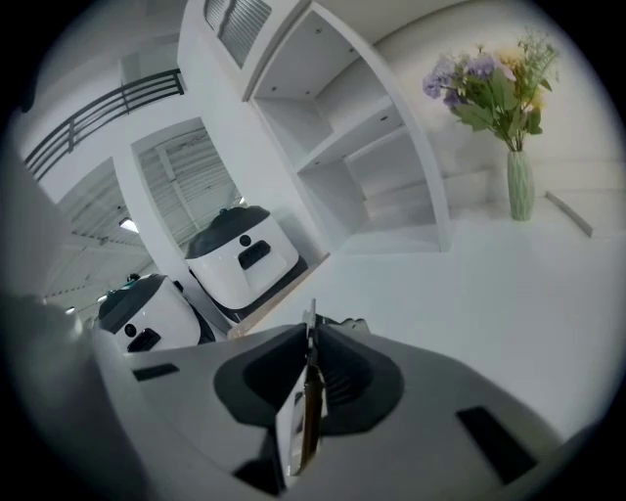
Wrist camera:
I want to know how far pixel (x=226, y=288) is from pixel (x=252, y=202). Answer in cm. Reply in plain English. The distance from pixel (x=226, y=288) to pixel (x=252, y=202) is 89.1cm.
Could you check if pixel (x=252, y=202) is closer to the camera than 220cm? yes
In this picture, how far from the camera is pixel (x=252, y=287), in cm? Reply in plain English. The depth of pixel (x=252, y=287) is 64.1cm.
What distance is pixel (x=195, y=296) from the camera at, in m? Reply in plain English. The distance from the camera to pixel (x=195, y=296) is 0.956m.
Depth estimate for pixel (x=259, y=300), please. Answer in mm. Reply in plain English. The depth of pixel (x=259, y=300) is 658mm.
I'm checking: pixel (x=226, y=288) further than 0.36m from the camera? yes
